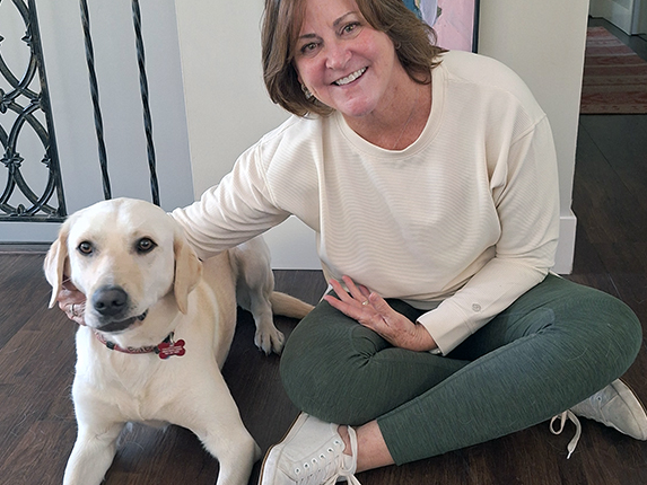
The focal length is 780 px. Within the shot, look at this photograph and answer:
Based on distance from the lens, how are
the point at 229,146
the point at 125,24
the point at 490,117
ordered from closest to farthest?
the point at 490,117 < the point at 229,146 < the point at 125,24

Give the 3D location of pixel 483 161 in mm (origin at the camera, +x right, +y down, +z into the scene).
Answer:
(296, -149, 1447)

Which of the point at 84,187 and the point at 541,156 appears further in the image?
the point at 84,187

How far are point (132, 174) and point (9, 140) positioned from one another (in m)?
0.78

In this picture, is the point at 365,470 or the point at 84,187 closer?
the point at 365,470

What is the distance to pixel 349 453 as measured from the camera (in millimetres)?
1430

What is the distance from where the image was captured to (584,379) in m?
1.37

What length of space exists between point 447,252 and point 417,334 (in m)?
0.17

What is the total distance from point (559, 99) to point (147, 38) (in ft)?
5.22

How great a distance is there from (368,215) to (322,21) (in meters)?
0.39

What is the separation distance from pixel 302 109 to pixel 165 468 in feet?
2.45

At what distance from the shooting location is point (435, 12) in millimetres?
2063

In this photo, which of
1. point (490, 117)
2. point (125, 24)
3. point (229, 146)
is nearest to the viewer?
point (490, 117)

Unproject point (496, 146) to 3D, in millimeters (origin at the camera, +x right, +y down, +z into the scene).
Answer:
(319, -178, 1447)

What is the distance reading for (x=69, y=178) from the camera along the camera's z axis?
3.27m

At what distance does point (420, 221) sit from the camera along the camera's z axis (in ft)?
4.91

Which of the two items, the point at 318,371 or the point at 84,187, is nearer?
the point at 318,371

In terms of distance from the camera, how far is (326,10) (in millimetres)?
1330

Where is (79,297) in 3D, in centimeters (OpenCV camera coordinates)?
(-43, 10, 139)

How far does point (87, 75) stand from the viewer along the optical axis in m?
3.03

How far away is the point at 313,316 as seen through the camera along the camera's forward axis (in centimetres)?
162

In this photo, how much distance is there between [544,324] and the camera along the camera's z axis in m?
1.44

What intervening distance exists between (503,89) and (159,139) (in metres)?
1.98
